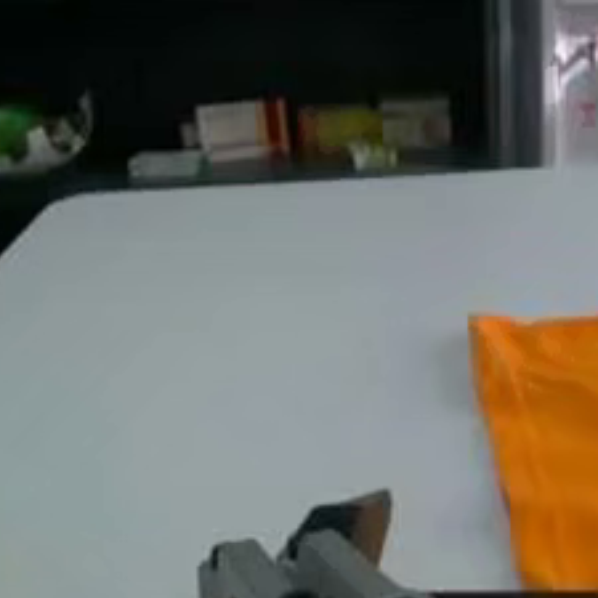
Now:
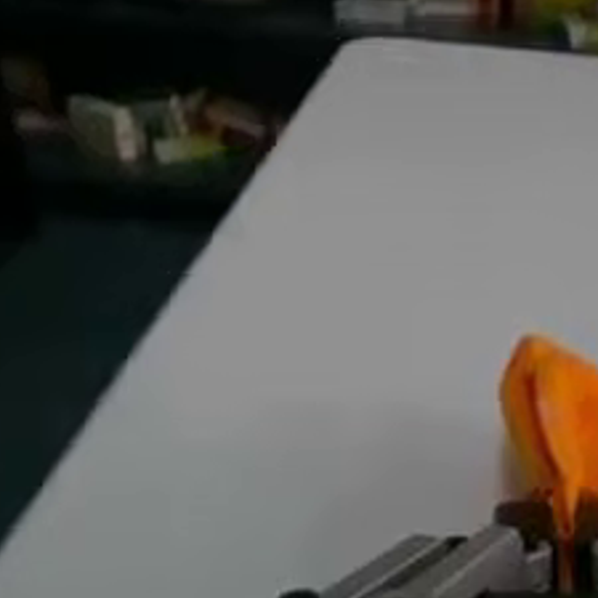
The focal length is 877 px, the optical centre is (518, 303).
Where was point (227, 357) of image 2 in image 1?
out of view
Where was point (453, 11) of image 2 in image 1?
[245, 154]
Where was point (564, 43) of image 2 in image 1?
[347, 168]
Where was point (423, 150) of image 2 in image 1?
[102, 283]
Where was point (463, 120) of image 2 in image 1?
[145, 253]
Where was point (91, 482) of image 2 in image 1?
out of view
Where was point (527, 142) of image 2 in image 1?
[197, 263]
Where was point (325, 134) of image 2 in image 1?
[14, 283]
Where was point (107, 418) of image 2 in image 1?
out of view
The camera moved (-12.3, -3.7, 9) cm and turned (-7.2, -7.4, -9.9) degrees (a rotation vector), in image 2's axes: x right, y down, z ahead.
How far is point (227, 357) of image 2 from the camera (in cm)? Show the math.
Same point in image 1: out of view, so can't triangulate
Depth ≈ 31.5 cm
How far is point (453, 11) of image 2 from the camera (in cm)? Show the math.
Same point in image 1: (245, 154)
Lens distortion: small
Without the rotation = (245, 154) rotated by (7.2, 7.4, 9.9) degrees = (397, 8)
Shift in x = 397 − 453 = -56 px
Pixels from centre = 397 − 518 = -121 px
Depth = (focal length × move right − pixels from centre × move ahead) ÷ shift = (877 × (-12.3) − (-121) × 9) ÷ (-56) = (-10787.1 − (-1089)) ÷ (-56) = -9698.1 ÷ (-56) = 173.2 cm
